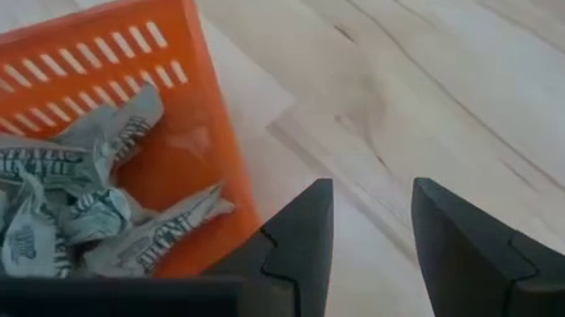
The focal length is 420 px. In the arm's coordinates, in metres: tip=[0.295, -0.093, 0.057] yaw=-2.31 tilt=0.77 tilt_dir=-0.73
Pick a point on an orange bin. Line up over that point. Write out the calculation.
Orange bin: at (18, 82)
Going straight down, the gripper lands at: (361, 238)
Offset right in the image ~ -0.139 m
Offset up in the image ~ 0.056 m
Image right, in the arm's axes = (cos(yaw), sin(yaw)) = (cos(-2.31), sin(-2.31)) = (-0.674, -0.739)
Image up, in the arm's axes = (-sin(yaw), cos(yaw)) = (0.739, -0.674)
Move = offset right * image right + offset up * image up = -0.139 * (-0.674, -0.739) + 0.056 * (0.739, -0.674) = (0.135, 0.065) m
Goal = tip + move = (0.295, -0.093) + (0.135, 0.065) = (0.430, -0.028) m
Distance to move = sqrt(0.135**2 + 0.065**2) = 0.150 m
Lined up before the move (within 0.02 m)? 0.150 >= 0.02, so no
